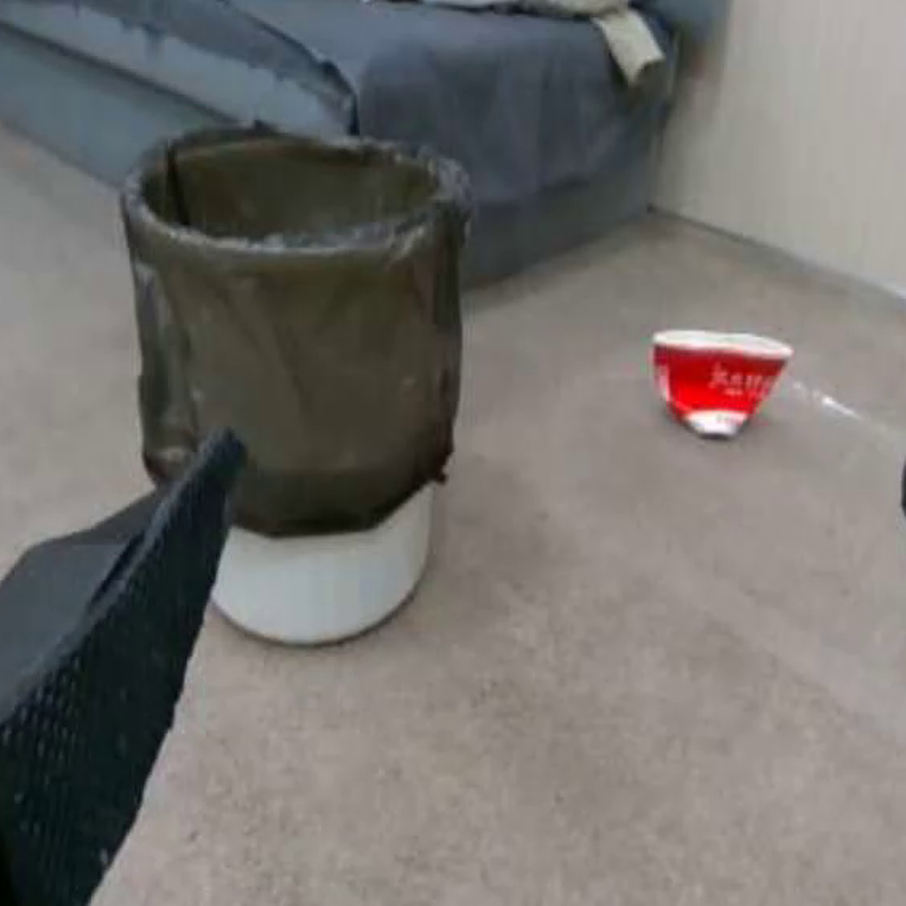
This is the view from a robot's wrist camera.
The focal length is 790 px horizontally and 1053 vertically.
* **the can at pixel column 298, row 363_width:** 23.6 cm
